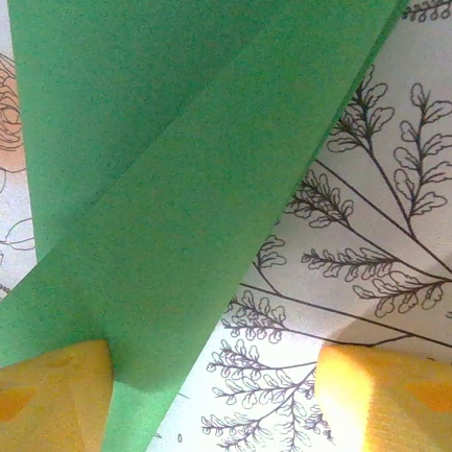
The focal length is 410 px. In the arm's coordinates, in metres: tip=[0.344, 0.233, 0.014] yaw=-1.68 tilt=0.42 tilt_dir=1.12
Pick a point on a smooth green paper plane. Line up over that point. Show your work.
Smooth green paper plane: pixel (181, 101)
Spot straight below the gripper: (231, 345)
Offset right in the picture ≈ -0.009 m
Offset up in the picture ≈ 0.057 m
Picture right, in the arm's axes = (cos(yaw), sin(yaw)) = (cos(-1.68), sin(-1.68)) = (-0.109, -0.994)
Picture up, in the arm's axes = (-sin(yaw), cos(yaw)) = (0.994, -0.109)
Move = offset right * picture right + offset up * picture up = -0.009 * (-0.109, -0.994) + 0.057 * (0.994, -0.109) = (0.058, 0.003) m
Goal = tip + move = (0.344, 0.233) + (0.058, 0.003) = (0.402, 0.236) m
Distance to move = sqrt(0.058^2 + 0.003^2) = 0.058 m
Lined up before moving (within 0.02 m)? 0.058 >= 0.02, so no
